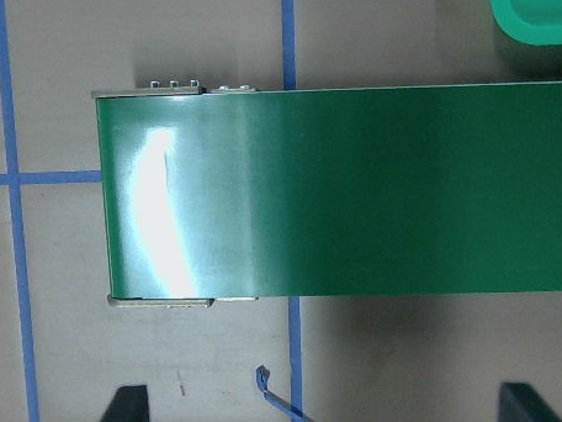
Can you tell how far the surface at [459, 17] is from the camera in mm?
452 mm
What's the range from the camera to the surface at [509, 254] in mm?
411 mm
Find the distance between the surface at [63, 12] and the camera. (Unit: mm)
468 mm
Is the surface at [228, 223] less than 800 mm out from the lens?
Yes
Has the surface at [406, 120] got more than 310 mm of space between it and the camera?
Yes
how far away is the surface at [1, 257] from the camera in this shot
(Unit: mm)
510 mm
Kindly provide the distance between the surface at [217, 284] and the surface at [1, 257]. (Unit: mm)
218 mm
